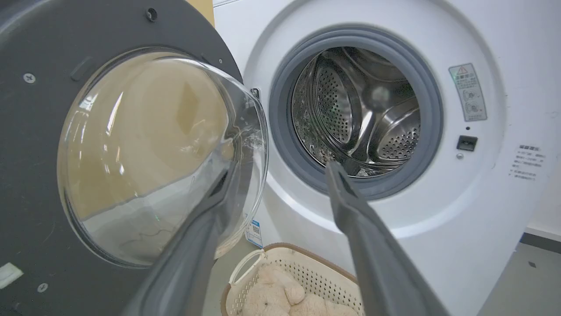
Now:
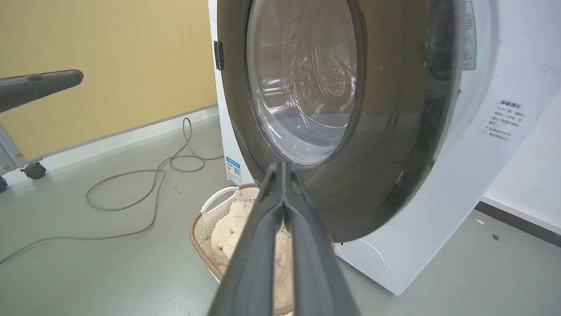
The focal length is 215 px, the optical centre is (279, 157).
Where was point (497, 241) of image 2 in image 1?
[534, 268]
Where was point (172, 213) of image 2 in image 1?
hidden
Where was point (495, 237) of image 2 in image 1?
[531, 264]
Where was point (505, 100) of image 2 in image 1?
[523, 145]
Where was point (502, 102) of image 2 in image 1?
[521, 146]
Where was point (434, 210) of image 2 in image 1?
[476, 253]
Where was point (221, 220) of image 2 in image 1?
[251, 290]
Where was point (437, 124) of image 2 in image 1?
moved
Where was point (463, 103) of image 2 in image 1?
[483, 149]
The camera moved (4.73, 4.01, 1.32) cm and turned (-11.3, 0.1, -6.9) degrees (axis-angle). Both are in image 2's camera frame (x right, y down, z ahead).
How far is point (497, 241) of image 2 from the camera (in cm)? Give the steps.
In image 1: (534, 268)
Lens distortion: too large to triangulate
Estimated depth ≈ 67.0 cm
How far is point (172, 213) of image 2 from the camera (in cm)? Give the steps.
In image 1: hidden, so can't triangulate
Estimated depth ≈ 71.1 cm
